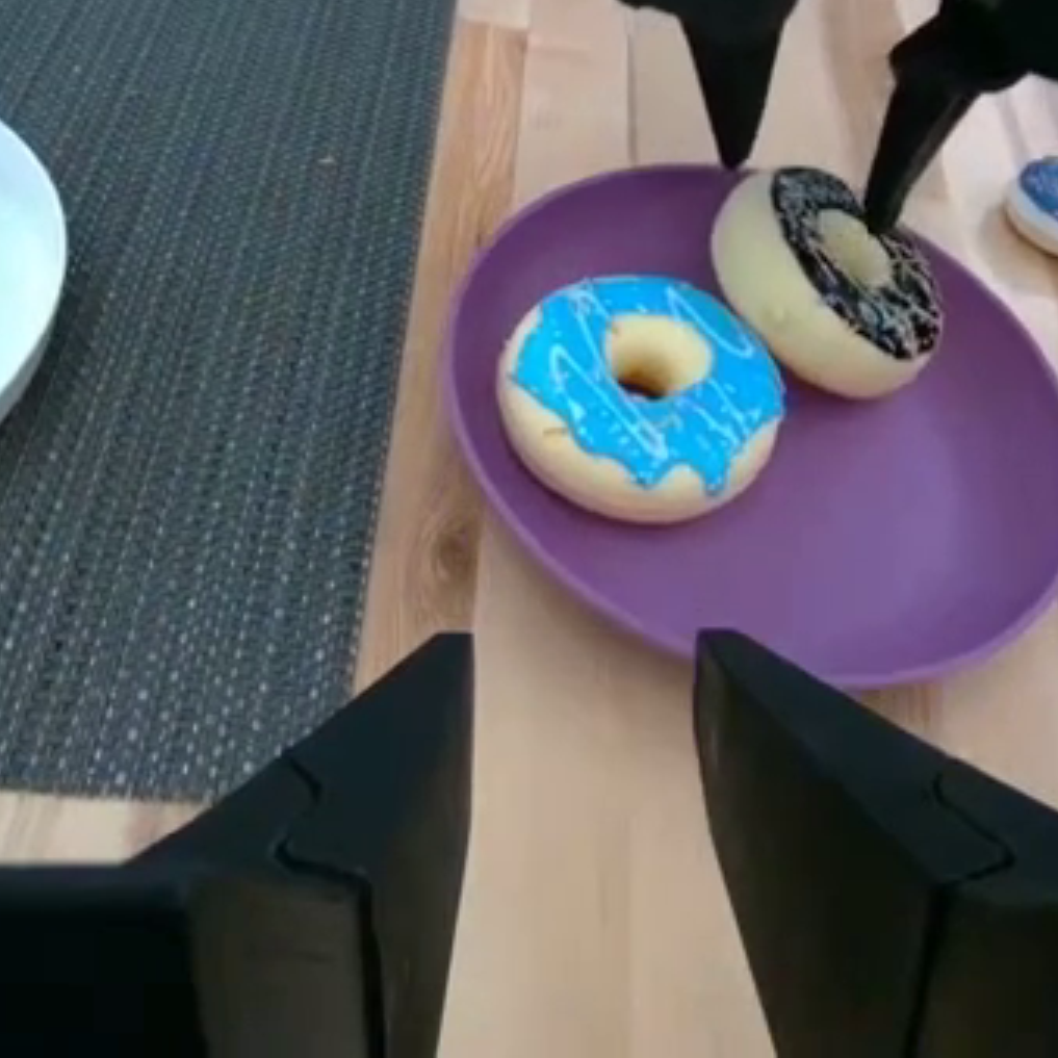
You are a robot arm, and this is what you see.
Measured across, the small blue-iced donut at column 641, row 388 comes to 3 in.
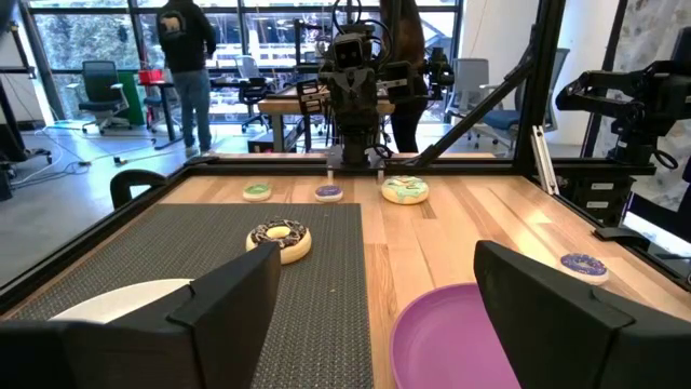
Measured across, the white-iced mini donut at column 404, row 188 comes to 3 in.
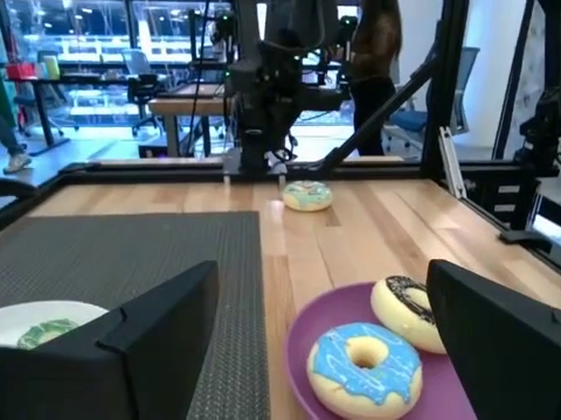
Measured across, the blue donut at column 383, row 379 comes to 3 in.
